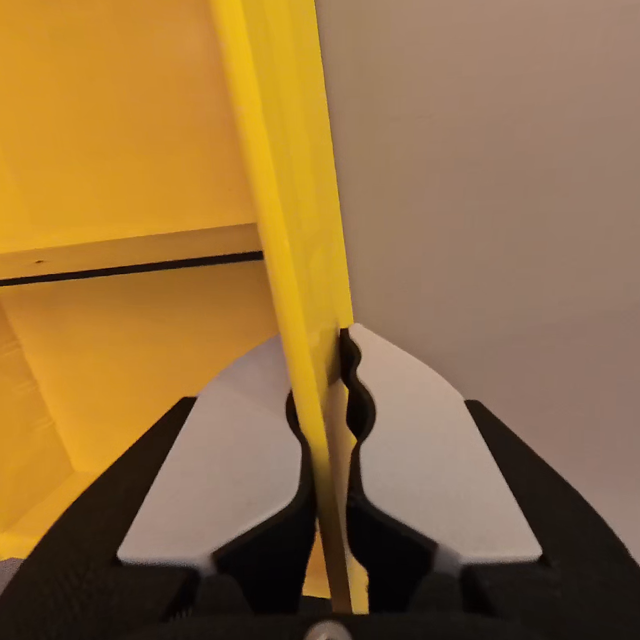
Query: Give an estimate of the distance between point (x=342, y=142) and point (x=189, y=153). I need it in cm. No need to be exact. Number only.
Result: 6
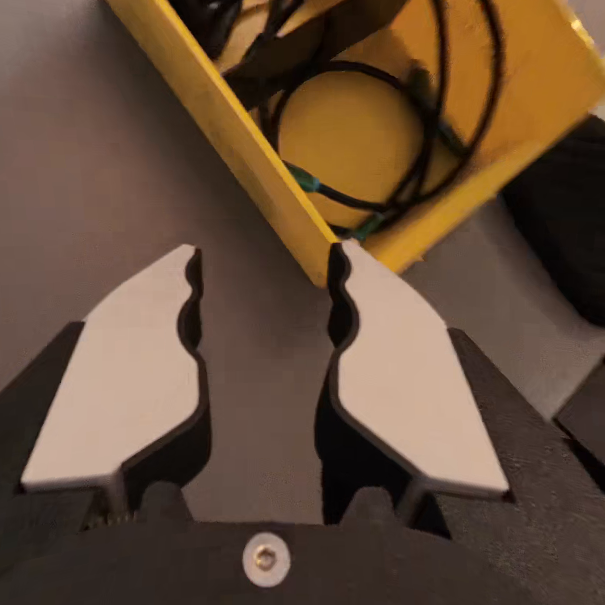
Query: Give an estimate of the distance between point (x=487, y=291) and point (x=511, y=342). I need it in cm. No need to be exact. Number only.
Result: 5
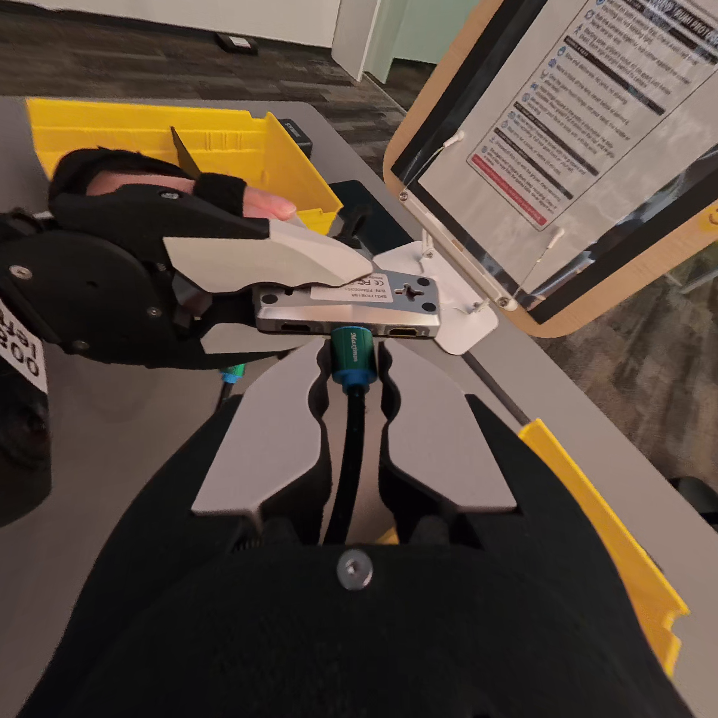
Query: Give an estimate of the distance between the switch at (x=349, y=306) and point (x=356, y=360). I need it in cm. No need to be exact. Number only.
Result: 3
